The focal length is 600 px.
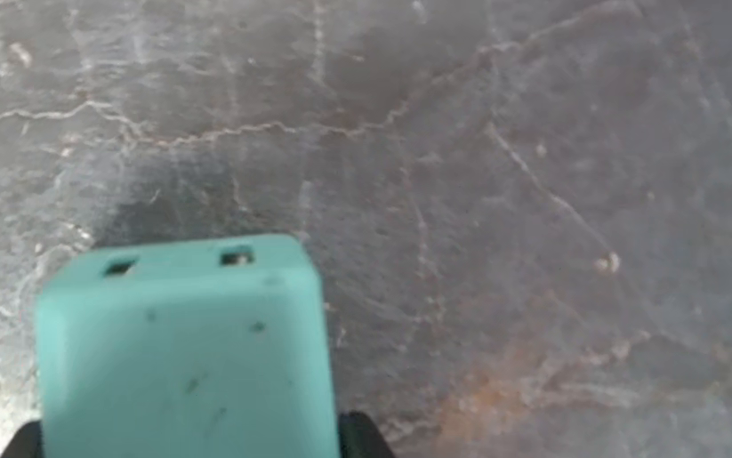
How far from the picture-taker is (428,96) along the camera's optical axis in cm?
10.9

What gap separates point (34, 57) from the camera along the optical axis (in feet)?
0.30

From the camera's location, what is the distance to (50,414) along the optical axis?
7.3cm

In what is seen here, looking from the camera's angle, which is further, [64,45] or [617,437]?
[617,437]

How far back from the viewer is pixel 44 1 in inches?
3.55

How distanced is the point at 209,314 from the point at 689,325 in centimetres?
8.7

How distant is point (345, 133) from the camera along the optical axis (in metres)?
0.11

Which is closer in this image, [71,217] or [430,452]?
[71,217]

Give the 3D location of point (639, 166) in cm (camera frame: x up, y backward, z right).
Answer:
(1.1, -11.9, 4.4)

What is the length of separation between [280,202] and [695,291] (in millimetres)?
71

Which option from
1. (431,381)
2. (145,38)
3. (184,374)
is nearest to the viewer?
(184,374)

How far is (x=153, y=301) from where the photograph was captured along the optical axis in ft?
0.24

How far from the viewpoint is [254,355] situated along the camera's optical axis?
0.254 ft

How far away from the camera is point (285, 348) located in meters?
0.08

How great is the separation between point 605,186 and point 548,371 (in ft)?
0.10

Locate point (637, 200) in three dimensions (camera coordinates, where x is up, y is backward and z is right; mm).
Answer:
(6, -120, 43)

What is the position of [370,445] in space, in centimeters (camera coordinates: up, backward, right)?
(-2.8, -9.4, -0.1)

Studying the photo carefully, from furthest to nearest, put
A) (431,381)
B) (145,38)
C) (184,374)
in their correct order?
(431,381) → (145,38) → (184,374)

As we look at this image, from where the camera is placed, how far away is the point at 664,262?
0.12 meters

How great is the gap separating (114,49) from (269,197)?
0.04m

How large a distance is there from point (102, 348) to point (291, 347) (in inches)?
0.94

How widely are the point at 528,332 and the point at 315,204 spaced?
1.64 inches

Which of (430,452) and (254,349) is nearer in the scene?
(254,349)
